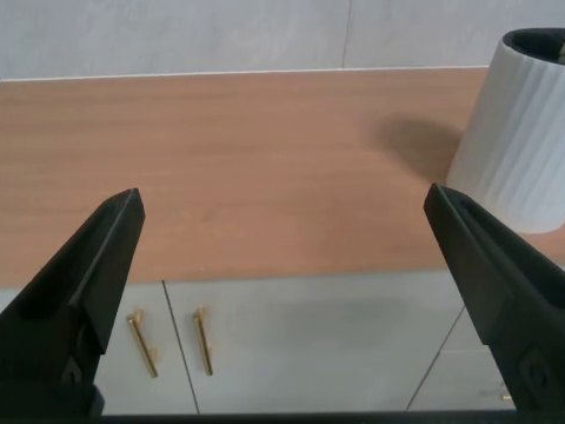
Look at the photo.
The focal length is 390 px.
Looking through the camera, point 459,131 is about 671 mm away.
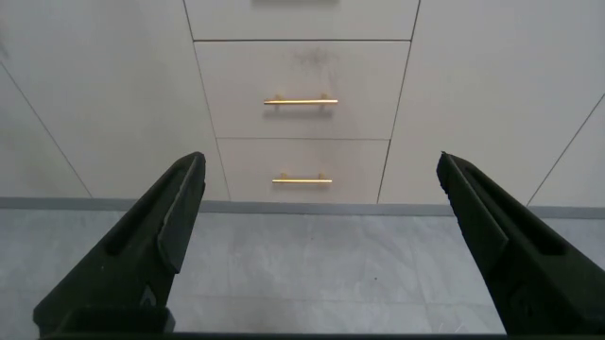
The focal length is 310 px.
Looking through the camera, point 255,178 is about 803 mm away.
